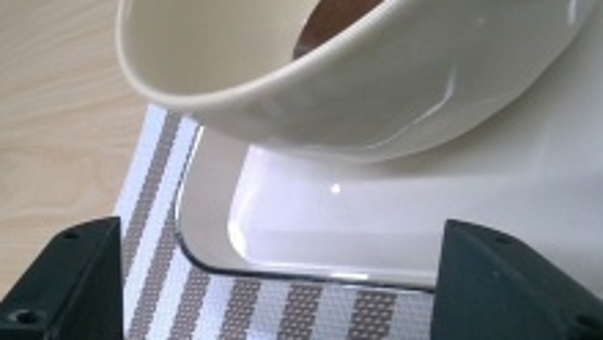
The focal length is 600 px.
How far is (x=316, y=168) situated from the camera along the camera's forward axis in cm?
18.5

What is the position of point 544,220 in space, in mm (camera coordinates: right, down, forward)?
(52, 11, 138)

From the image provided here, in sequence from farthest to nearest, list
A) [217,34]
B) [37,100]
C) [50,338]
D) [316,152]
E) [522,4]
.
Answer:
[37,100] → [217,34] → [316,152] → [522,4] → [50,338]

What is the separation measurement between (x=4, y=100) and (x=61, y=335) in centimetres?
38.3

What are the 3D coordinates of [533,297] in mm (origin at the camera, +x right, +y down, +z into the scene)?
(28, 16, 77)

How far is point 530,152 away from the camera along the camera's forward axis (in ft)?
0.484

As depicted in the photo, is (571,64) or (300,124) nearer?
(300,124)

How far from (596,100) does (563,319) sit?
88 millimetres

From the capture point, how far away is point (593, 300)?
0.248ft

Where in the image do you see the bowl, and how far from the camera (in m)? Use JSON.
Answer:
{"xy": [354, 39], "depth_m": 0.098}

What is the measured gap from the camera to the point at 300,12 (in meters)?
0.195

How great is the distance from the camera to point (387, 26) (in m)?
0.097

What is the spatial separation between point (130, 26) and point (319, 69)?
7.8cm

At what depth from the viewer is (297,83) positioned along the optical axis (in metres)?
0.105

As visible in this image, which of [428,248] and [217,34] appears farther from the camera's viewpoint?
[217,34]

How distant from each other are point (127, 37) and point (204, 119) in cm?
4.6

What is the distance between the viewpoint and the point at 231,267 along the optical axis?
6.66 inches

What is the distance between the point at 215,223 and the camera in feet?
0.628
